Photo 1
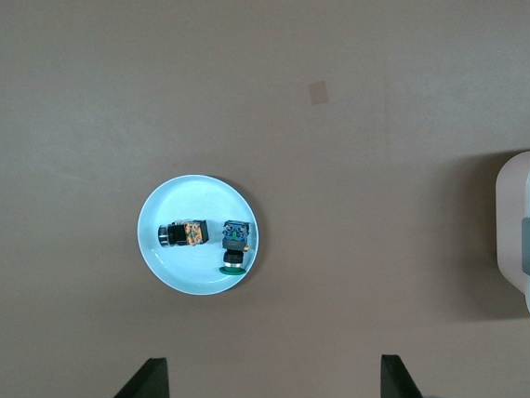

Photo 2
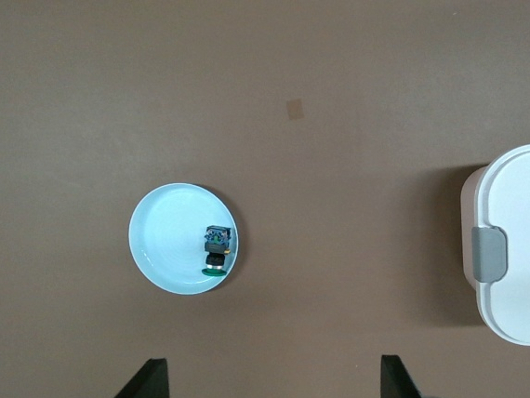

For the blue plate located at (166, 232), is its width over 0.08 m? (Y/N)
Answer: Y
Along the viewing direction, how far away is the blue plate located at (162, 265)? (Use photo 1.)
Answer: 0.562 m
